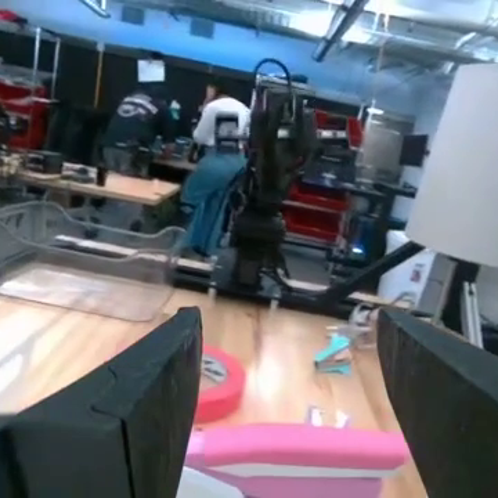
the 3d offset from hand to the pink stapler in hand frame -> 0.001 meters left, then 0.185 meters down, then 0.145 meters forward
